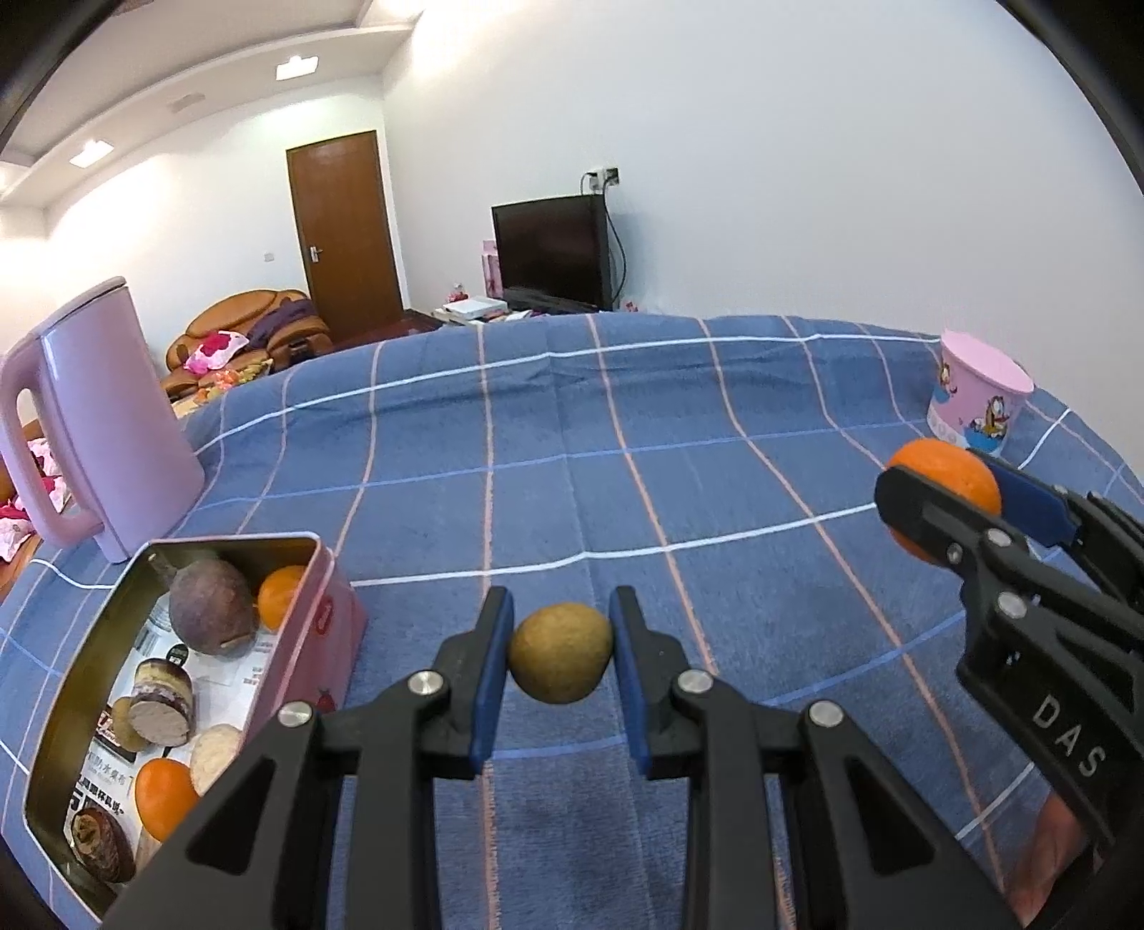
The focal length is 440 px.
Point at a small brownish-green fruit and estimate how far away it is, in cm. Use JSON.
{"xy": [562, 652], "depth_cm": 9.6}
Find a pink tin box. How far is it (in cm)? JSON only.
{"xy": [301, 644], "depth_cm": 13.1}
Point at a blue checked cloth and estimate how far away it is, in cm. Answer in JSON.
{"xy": [573, 466], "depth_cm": 27.4}
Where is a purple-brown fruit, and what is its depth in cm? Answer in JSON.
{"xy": [213, 607], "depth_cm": 14.8}
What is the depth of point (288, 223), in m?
2.82
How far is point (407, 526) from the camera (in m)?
0.24
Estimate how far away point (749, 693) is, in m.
0.14
